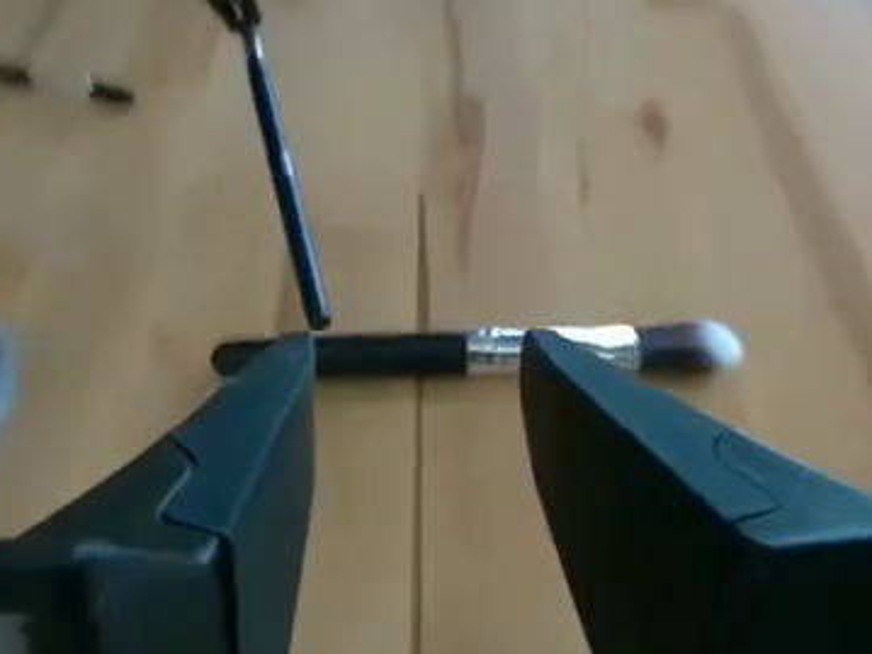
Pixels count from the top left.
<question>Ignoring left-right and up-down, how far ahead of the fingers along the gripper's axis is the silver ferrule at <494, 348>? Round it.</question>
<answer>about 11 centimetres</answer>
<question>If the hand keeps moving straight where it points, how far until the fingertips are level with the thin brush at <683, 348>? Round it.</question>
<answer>about 10 centimetres</answer>
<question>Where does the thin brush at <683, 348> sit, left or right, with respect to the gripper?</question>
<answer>right</answer>
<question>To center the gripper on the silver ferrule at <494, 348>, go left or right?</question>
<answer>right</answer>
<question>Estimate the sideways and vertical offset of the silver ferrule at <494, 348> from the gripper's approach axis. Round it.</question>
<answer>3 centimetres to the right / 5 centimetres down</answer>
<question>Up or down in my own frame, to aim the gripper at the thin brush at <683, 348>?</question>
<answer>down</answer>
